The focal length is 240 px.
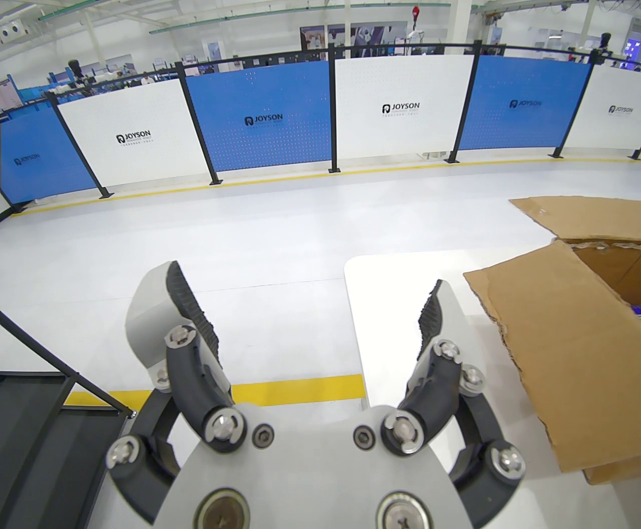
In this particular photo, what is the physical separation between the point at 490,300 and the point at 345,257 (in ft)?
4.271

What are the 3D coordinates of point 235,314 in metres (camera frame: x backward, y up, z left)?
(-1.296, -0.243, 0.404)

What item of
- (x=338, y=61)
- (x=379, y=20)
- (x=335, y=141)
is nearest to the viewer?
(x=338, y=61)

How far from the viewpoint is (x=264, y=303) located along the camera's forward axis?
134.1cm

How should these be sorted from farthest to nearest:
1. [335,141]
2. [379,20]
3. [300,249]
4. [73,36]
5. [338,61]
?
1. [379,20]
2. [73,36]
3. [335,141]
4. [338,61]
5. [300,249]

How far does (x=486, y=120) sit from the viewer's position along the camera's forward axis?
2.400 metres

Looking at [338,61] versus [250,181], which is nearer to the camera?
[338,61]

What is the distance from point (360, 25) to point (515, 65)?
21.967ft

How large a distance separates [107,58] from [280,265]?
25.475 feet

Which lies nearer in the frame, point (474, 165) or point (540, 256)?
point (540, 256)

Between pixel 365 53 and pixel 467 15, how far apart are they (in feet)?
3.350

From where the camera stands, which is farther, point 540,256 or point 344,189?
point 344,189

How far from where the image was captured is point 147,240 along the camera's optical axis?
185.5 cm

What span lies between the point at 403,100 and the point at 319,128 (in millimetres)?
856

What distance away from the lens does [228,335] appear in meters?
1.207

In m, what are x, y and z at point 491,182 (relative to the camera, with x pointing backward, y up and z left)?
(-2.232, 0.837, -1.744)

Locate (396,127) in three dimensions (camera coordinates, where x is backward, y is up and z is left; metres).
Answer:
(-2.429, 1.463, -0.897)

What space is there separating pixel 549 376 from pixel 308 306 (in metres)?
1.134

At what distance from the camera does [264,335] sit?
1192mm

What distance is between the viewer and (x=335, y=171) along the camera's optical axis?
2.619 meters

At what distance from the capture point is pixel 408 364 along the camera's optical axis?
0.342 metres

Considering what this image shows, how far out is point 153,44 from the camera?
17.092 ft

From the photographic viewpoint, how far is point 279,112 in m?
2.287
